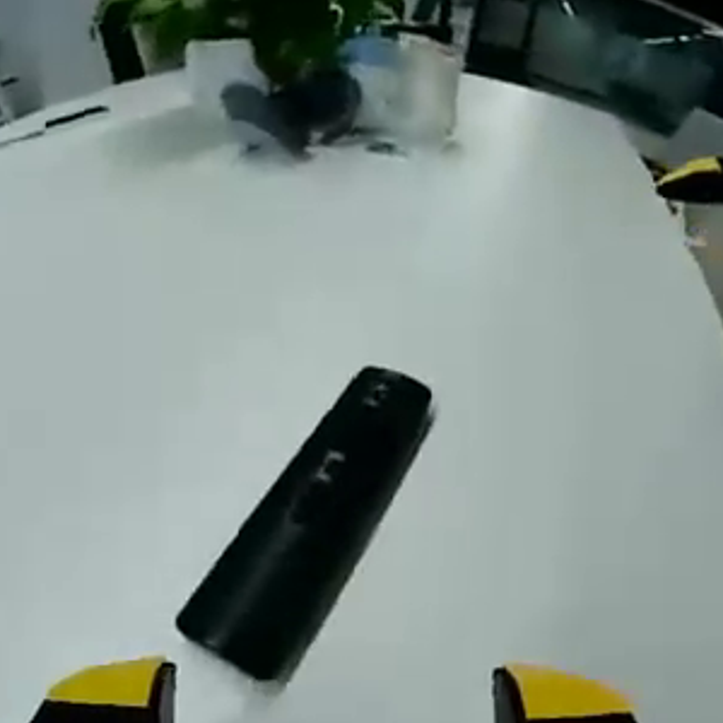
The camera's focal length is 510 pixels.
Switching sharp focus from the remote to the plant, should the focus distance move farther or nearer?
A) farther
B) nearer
A
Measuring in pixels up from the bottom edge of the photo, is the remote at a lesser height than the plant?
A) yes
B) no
A
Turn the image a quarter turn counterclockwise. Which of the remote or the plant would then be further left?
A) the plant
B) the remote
A
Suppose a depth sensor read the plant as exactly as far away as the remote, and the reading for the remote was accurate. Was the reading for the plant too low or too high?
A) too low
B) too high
A
